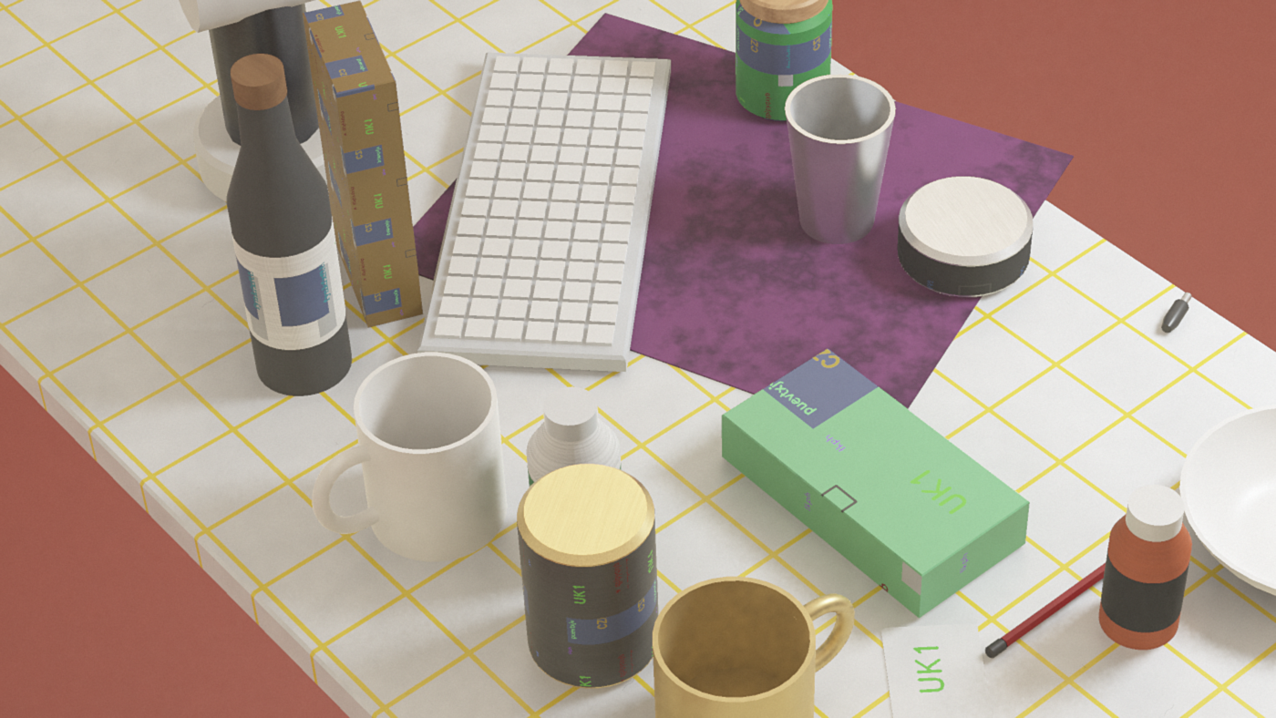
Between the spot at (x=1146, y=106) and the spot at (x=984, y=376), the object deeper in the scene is the spot at (x=1146, y=106).
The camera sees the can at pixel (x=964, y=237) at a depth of 1.7m.
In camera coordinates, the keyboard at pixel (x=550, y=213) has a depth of 1.7m.
